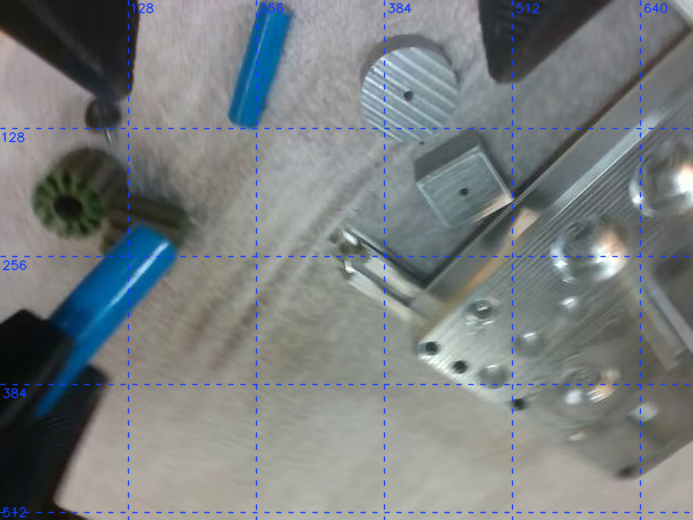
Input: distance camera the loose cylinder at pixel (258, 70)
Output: roughly 34.7 centimetres
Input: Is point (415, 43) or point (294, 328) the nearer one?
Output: point (415, 43)
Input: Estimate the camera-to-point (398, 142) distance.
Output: roughly 37.8 centimetres
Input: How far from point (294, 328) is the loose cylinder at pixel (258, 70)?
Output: roughly 18.0 centimetres
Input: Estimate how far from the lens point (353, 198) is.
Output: roughly 39.8 centimetres
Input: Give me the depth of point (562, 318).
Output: roughly 36.7 centimetres
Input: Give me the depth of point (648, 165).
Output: roughly 32.3 centimetres
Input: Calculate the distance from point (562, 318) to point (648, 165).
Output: roughly 9.4 centimetres
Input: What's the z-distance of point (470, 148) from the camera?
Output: roughly 35.4 centimetres
